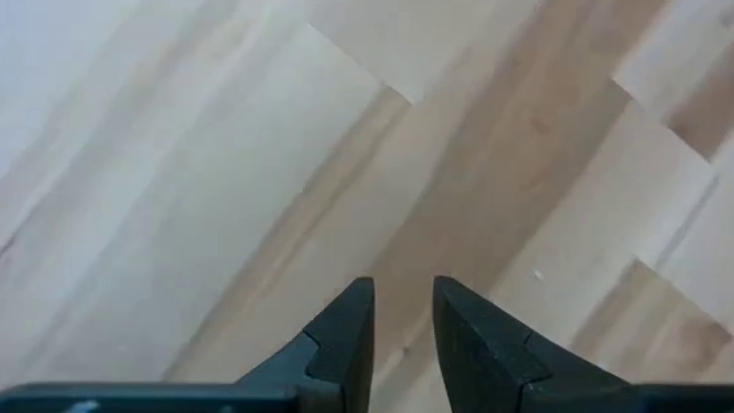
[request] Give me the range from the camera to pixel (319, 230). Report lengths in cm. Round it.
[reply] ~14 centimeters.
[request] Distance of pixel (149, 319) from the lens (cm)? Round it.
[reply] ~13 centimeters.
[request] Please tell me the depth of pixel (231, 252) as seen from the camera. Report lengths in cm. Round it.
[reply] ~14 centimeters.
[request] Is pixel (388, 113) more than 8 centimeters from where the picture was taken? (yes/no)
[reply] Yes.
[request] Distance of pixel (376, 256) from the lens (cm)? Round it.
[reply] ~14 centimeters.
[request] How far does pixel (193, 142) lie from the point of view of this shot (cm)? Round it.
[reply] ~14 centimeters.
